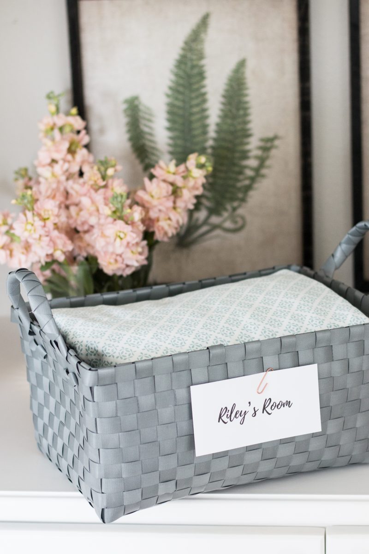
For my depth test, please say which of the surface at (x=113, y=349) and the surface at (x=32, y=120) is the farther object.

the surface at (x=32, y=120)

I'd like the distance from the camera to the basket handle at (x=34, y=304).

about 0.761 m

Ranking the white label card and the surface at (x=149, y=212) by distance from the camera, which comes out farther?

the surface at (x=149, y=212)

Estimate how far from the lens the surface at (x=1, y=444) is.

about 0.888 m

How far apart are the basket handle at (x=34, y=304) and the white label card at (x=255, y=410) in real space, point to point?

about 0.224 m

